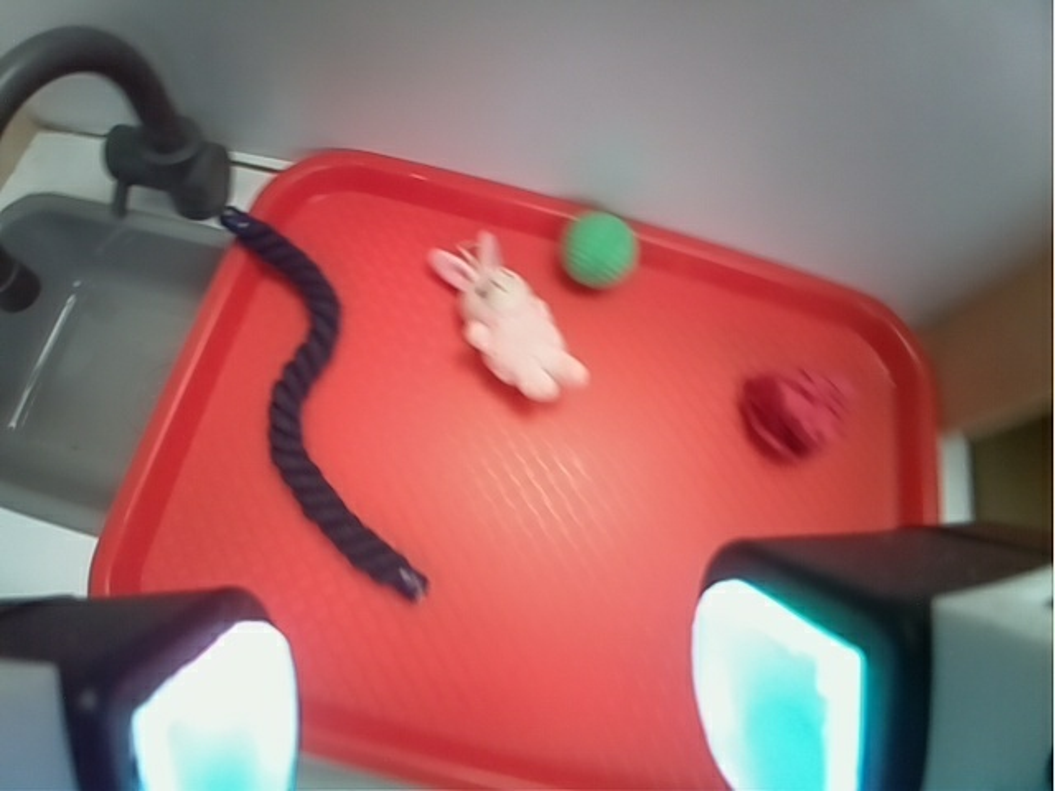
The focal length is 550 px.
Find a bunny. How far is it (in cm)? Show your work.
Pixel: (511, 328)
Edges: (469, 342), (538, 298)
Apparent size = √((538 - 469)² + (342 - 298)²) = 82 px
Real size ≈ 4.1 cm
Distance = focal length × real size / apparent size = 550 × 4.1 / 82 = 27.5 cm
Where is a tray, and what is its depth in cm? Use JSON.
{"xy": [566, 523], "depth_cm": 26.8}
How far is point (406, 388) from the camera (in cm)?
27.8
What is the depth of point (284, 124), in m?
0.296
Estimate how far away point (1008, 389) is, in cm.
26.0
